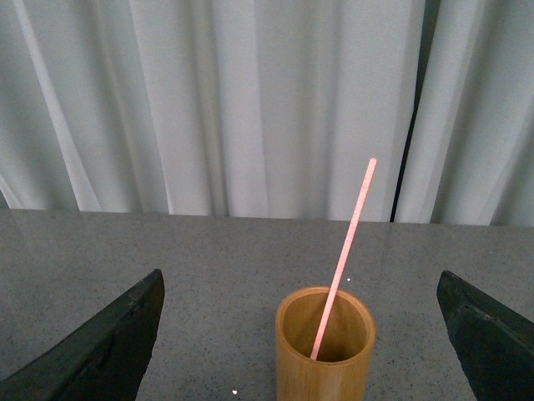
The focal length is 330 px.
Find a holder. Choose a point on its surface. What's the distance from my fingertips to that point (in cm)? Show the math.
Where the fingertips would meet: at (293, 279), depth ≈ 10.0 cm
Holder: at (324, 355), depth ≈ 33.0 cm
Ahead = object depth − fingertip depth = 33.0 − 10.0 = 23.0 cm
Right of the fingertips ≈ 5.0 cm
Down from the fingertips ≈ 12.8 cm
Distance = √(ahead² + right² + down²) = √(23.0² + 5.0² + 12.8²) = 26.8 cm
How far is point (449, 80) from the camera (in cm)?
49.8
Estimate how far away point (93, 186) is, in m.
0.65
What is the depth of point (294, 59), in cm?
50.8
